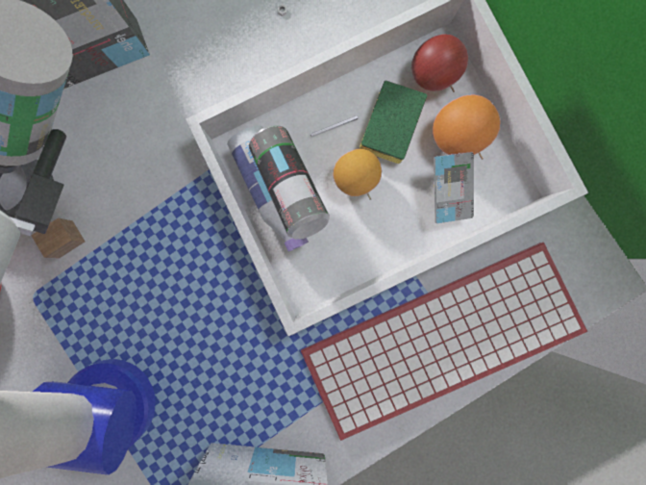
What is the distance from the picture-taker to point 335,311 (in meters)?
0.537

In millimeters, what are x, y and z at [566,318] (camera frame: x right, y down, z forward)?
(319, 99, 604)

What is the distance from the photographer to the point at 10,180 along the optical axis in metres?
0.609

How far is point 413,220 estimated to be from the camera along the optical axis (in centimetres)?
61.8

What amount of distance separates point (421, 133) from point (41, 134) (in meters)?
0.467

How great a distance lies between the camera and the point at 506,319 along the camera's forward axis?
601mm

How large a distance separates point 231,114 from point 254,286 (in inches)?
9.17

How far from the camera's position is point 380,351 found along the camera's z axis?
23.37 inches

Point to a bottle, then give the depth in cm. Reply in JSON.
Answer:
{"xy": [10, 80], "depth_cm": 26.4}

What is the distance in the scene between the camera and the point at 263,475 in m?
0.519

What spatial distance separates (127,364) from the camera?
0.585 metres

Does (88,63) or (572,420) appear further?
(572,420)

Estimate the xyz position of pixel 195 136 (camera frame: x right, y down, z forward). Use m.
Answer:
(-0.161, -0.134, 0.543)

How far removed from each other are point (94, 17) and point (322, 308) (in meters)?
0.445

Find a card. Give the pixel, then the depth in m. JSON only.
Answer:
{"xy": [454, 187], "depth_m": 0.577}

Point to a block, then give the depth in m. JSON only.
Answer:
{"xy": [59, 239], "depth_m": 0.570}

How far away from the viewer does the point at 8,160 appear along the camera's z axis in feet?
1.142

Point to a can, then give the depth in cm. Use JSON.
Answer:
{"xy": [288, 182], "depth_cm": 49.3}

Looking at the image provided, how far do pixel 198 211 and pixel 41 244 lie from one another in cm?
21.4

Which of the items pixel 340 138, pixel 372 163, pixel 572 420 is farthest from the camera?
pixel 572 420
